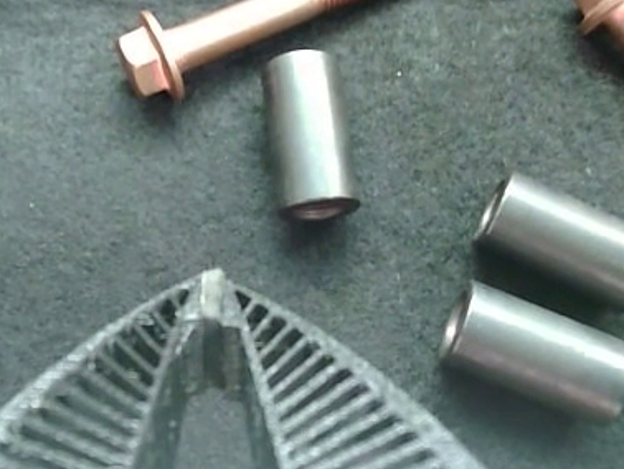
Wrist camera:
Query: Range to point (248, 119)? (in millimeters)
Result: 157 millimetres or so.
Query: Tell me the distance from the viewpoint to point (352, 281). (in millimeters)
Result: Estimated at 155 millimetres.
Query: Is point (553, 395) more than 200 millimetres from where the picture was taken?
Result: no
